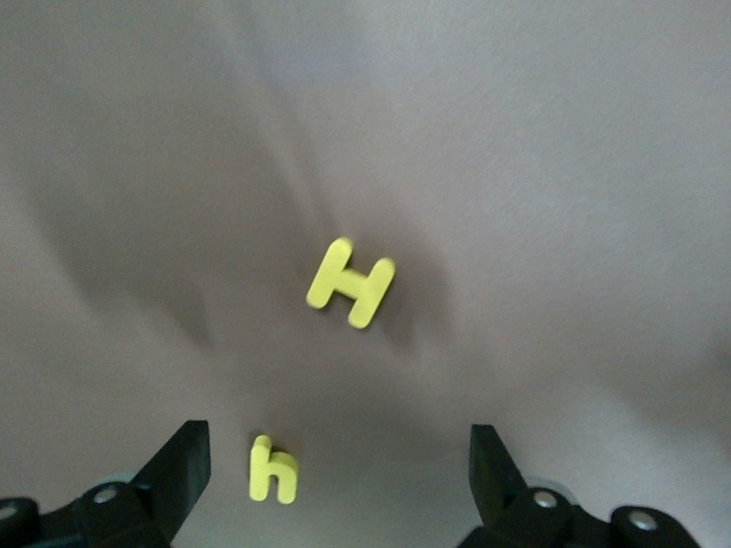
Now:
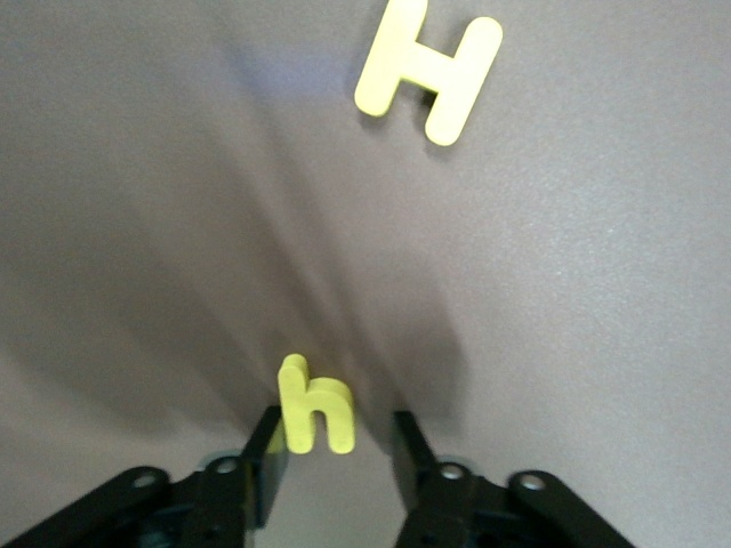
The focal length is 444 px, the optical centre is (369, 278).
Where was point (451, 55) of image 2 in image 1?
[365, 277]
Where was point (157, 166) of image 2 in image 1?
[183, 321]
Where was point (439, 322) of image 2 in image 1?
[361, 425]
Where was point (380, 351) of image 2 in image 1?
[323, 440]
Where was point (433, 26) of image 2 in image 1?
[356, 258]
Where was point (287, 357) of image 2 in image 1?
[258, 437]
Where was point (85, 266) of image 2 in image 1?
[132, 375]
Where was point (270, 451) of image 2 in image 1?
on the gripper
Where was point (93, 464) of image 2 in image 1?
hidden
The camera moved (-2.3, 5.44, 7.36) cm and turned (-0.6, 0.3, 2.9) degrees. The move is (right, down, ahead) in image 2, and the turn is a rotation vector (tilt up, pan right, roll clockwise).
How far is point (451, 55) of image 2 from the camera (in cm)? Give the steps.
In image 1: (365, 277)
Lens distortion: small
With the camera's turn undone = (365, 277) rotated by (0.6, -0.3, -2.9) degrees = (363, 273)
Shift in y = 273 - 55 = 218 px
Pixels from centre = 273 - 278 = -5 px
Depth = (focal length * move down - pixels from centre * move ahead) / shift = (444 * 5.44 - (-5) * 7.36) / 218 = (2415.36 - (-36.8)) / 218 = 2452.16 / 218 = 11.2 cm
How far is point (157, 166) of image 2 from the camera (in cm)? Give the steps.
In image 1: (183, 321)
Lens distortion: small
With the camera's turn undone = (183, 321) rotated by (0.6, -0.3, -2.9) degrees = (183, 326)
Shift in y = 326 - 166 = 160 px
Pixels from centre = 326 - 278 = 48 px
Depth = (focal length * move down - pixels from centre * move ahead) / shift = (444 * 5.44 - 48 * 7.36) / 160 = (2415.36 - 353.28) / 160 = 2062.08 / 160 = 12.9 cm
